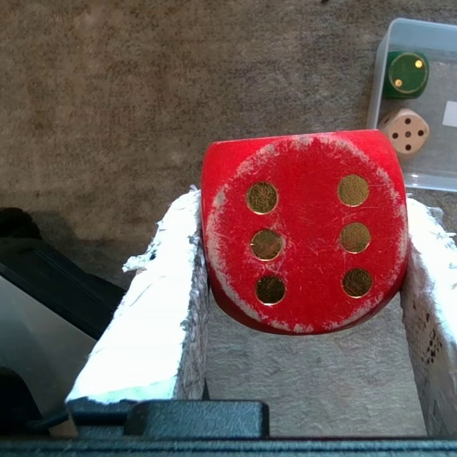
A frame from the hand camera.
Input: Quick check: width of the green die at (407, 73)?
A. 18.9 cm
B. 2.6 cm
C. 9.7 cm
D. 5.0 cm
Output: D
Input: If I'm looking through this camera, how far away is the green die at (407, 73)?
A. 326.6 cm
B. 89.7 cm
C. 47.0 cm
D. 171.2 cm
Output: C
Input: I'd like the distance from the camera to the beige die at (407, 131).
A. 31.6 cm
B. 48.5 cm
C. 20.6 cm
Output: B
